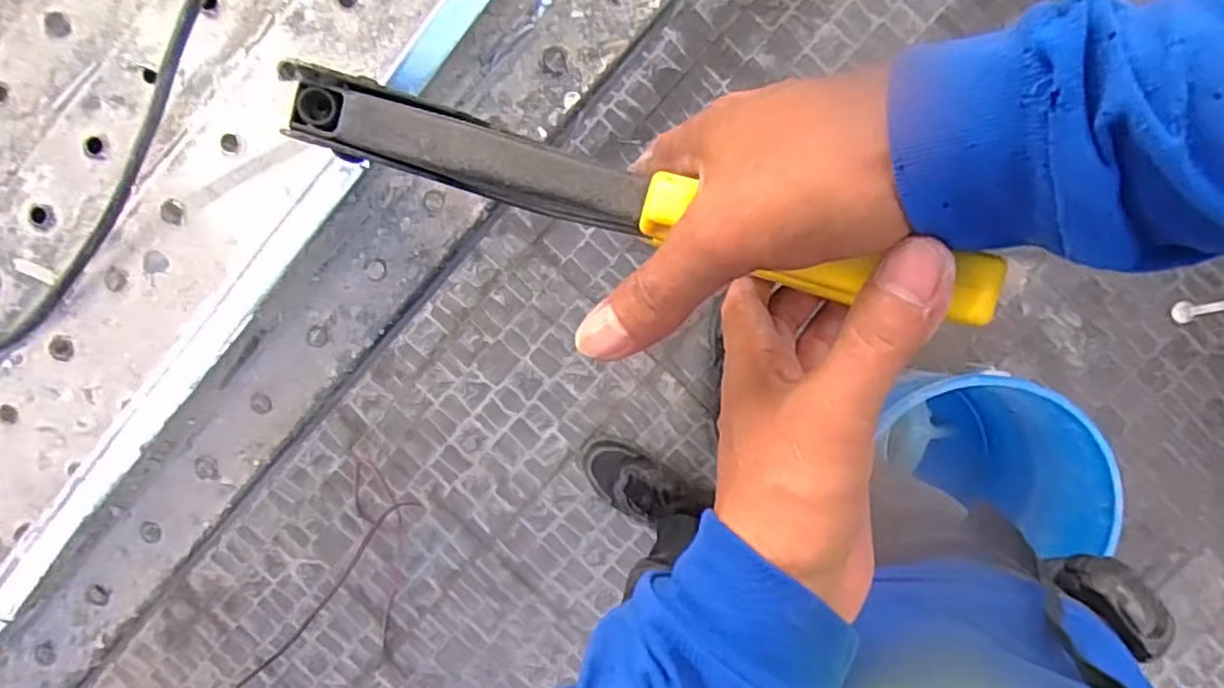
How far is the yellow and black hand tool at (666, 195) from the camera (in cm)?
23.2
